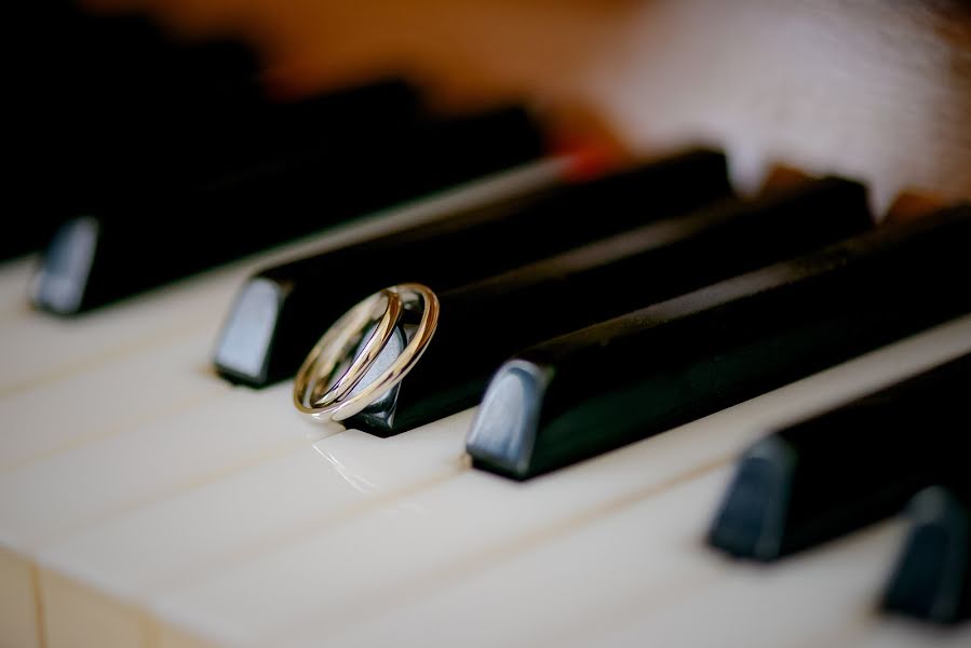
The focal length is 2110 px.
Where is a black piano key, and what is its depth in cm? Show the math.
Position in the image: (606, 291)
Opposite edges: (347, 420), (861, 187)
Size in pixels = √((861 − 347)² + (420 − 187)²) = 564 px
Real size ≈ 6.9 cm
Distance = focal length × real size / size in pixels = 2110 × 6.9 / 564 = 25.8 cm
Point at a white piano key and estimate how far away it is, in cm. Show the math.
Position in the image: (255, 509)
Opposite edges: (48, 567), (462, 437)
Size in pixels = √((462 − 48)² + (567 − 437)²) = 434 px
Real size ≈ 4.7 cm
Distance = focal length × real size / size in pixels = 2110 × 4.7 / 434 = 22.9 cm
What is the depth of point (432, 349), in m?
0.246
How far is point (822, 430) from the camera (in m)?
0.214
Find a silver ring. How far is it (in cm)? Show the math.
Position in the image: (353, 363)
Opposite edges: (302, 412), (430, 288)
Size in pixels = √((430 − 302)² + (412 − 288)²) = 178 px
Real size ≈ 2.1 cm
Distance = focal length × real size / size in pixels = 2110 × 2.1 / 178 = 24.9 cm
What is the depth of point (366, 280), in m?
0.269
